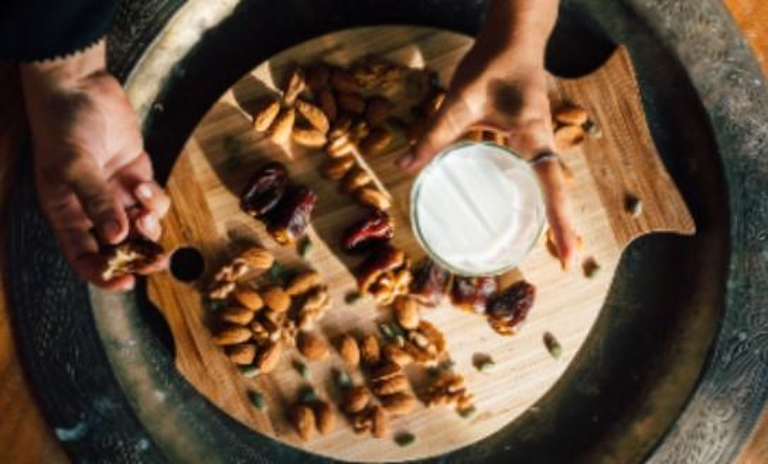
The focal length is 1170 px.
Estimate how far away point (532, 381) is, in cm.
74.4
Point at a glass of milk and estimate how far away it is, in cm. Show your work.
Location: (477, 208)
Edge pixels: (430, 163), (525, 255)
Span in pixels = √((525 - 430)² + (255 - 163)²) = 132 px
Actual span ≈ 7.9 cm
Distance = focal length · actual span / span in pixels = 1170 · 7.9 / 132 = 70.0 cm
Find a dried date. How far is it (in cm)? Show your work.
Location: (292, 215)
Edge pixels: (277, 242), (307, 187)
Span in pixels = √((307 - 277)² + (242 - 187)²) = 63 px
Actual span ≈ 3.9 cm
Distance = focal length · actual span / span in pixels = 1170 · 3.9 / 63 = 72.4 cm
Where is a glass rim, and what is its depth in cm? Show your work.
Location: (419, 188)
Edge pixels: (410, 190), (543, 228)
Span in pixels = √((543 - 410)² + (228 - 190)²) = 138 px
Actual span ≈ 8.3 cm
Distance = focal length · actual span / span in pixels = 1170 · 8.3 / 138 = 70.4 cm
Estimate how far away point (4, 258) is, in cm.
75.1
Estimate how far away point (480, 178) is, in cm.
69.8
